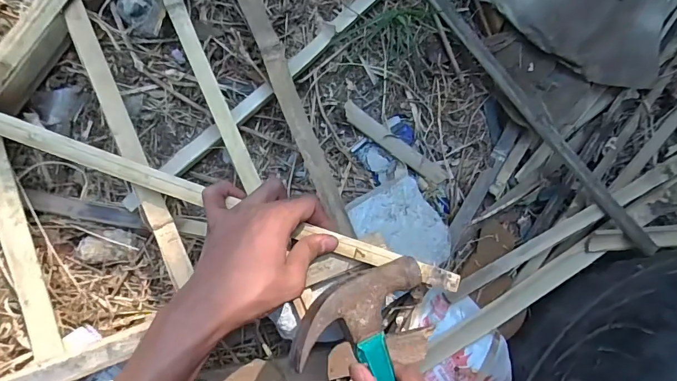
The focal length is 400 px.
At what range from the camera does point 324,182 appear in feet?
1.257

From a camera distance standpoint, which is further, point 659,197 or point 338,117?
point 659,197

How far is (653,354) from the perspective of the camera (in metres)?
0.333

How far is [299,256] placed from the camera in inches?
13.03

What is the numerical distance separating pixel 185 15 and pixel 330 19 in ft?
0.514

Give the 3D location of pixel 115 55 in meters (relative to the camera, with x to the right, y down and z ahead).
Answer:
(-0.223, -0.135, 0.399)

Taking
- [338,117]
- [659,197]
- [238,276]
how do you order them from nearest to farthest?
[238,276]
[338,117]
[659,197]

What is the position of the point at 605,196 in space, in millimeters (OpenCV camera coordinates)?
(313, 7, 467)

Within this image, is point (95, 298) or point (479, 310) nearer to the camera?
point (95, 298)

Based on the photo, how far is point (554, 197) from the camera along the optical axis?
20.25 inches

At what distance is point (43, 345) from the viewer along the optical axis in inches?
12.97

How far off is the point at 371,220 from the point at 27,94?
34.5 centimetres

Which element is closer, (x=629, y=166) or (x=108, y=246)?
(x=108, y=246)

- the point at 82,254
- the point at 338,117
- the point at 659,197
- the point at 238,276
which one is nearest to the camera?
the point at 238,276

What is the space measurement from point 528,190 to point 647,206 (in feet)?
0.494

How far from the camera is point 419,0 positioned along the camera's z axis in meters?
0.483

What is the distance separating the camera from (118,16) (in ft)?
1.290

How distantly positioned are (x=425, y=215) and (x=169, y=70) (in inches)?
11.89

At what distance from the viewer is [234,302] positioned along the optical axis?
28.0cm

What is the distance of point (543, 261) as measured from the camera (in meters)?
0.494

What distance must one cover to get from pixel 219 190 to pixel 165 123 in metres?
0.124

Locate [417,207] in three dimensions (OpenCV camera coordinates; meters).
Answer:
(0.082, 0.017, 0.411)

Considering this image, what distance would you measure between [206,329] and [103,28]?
30.7cm
